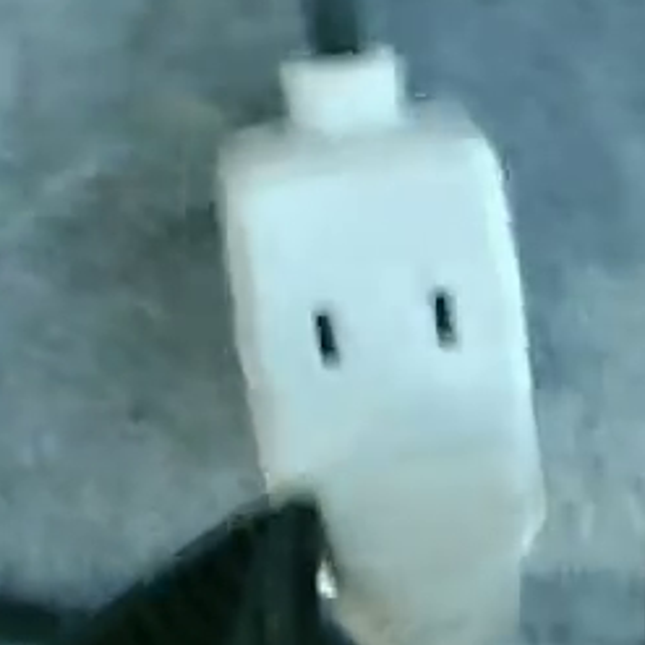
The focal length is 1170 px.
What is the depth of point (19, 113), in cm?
12.3
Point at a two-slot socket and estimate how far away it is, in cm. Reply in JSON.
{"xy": [442, 312], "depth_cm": 12.6}
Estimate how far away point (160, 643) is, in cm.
10.2
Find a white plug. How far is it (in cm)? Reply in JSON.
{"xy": [361, 207], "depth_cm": 12.2}
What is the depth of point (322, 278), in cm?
12.3
